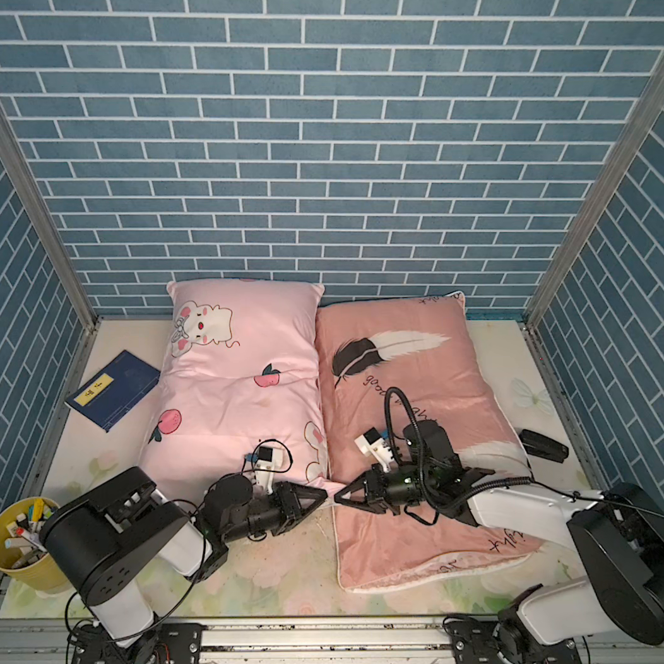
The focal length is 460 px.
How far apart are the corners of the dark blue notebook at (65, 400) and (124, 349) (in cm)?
17.5
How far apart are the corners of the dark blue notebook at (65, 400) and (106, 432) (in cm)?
13.4
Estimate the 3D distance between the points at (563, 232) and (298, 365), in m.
0.691
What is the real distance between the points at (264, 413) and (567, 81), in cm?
81.9
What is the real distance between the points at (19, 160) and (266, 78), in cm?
51.3
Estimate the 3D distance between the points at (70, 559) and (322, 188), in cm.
81.9
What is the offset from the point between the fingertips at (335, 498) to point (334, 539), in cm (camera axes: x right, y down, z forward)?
0.2, 8.5, 3.1
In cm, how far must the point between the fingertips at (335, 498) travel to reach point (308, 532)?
10.5
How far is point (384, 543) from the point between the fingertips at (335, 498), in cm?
12.6
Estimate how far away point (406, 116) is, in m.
0.872
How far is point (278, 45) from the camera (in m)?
0.782
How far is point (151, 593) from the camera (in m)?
0.809
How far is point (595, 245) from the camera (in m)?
1.027
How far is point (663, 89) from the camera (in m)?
0.819
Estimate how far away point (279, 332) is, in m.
1.042
